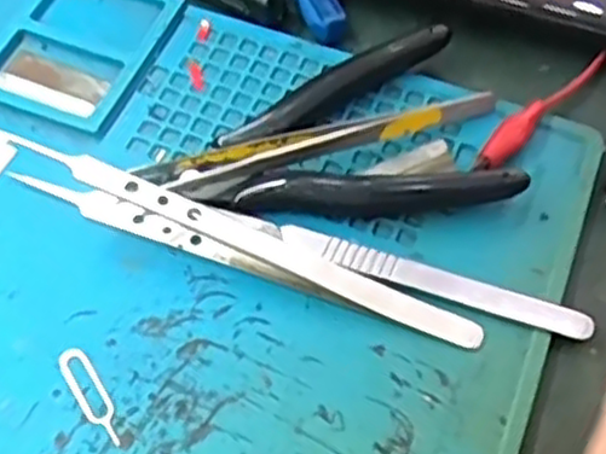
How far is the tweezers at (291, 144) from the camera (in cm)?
27.5
